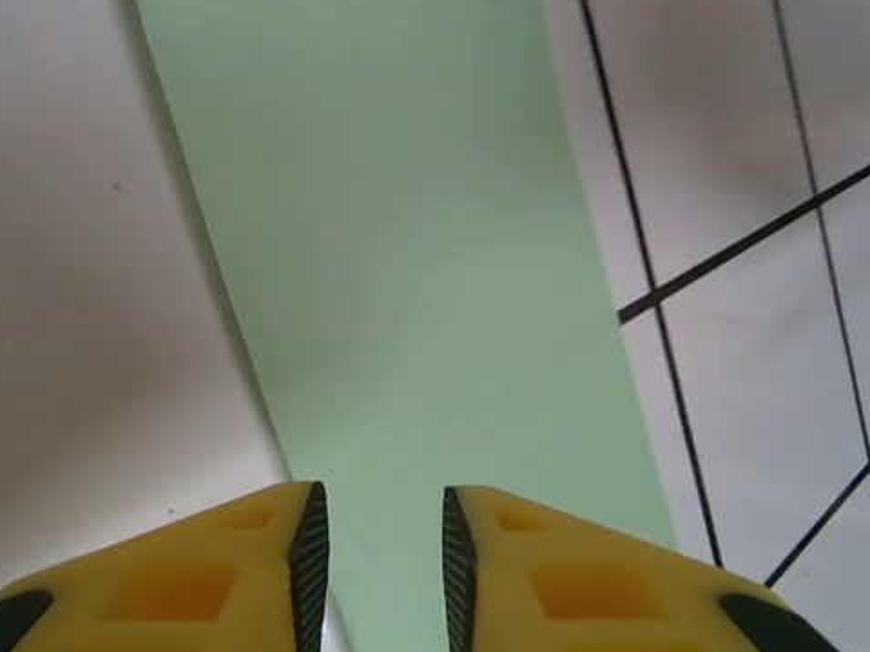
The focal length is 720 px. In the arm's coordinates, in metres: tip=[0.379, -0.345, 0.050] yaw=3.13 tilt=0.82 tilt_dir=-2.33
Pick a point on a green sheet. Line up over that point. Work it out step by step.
Green sheet: pixel (356, 75)
Where the gripper would land: (254, 470)
Offset right in the picture ≈ 0.019 m
Offset up in the picture ≈ 0.075 m
Picture right, in the arm's axes = (cos(yaw), sin(yaw)) = (cos(3.13), sin(3.13)) = (-1.000, 0.012)
Picture up, in the arm's axes = (-sin(yaw), cos(yaw)) = (-0.012, -1.000)
Move = offset right × picture right + offset up × picture up = 0.019 × (-1.000, 0.012) + 0.075 × (-0.012, -1.000) = (-0.020, -0.075) m
Target = tip + move = (0.379, -0.345) + (-0.020, -0.075) = (0.359, -0.420) m
Distance to move = √((-0.020)² + (-0.075)²) = 0.078 m
Lined up already (within 0.02 m)? 0.078 ≥ 0.02, so no
